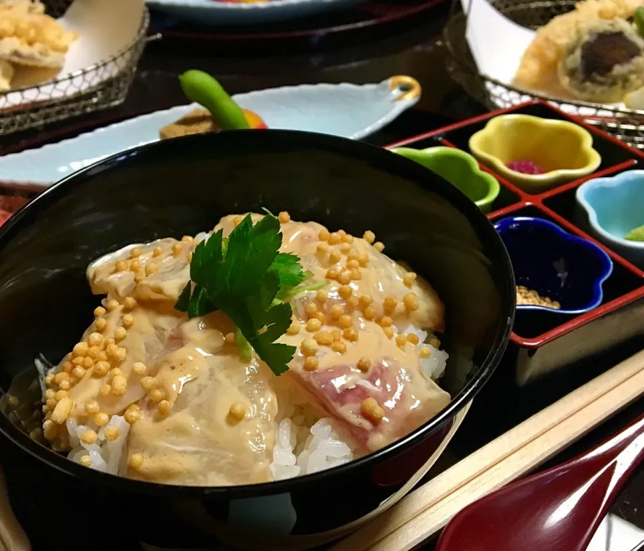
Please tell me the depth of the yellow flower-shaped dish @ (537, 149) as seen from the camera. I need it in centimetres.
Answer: 40.3 centimeters
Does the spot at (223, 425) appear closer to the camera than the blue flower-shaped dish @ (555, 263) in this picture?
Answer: yep
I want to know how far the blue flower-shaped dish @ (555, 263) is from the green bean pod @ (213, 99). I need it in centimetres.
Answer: 16.0 centimeters
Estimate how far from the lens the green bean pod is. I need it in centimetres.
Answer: 40.6 centimeters
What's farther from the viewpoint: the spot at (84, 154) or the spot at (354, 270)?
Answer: the spot at (84, 154)
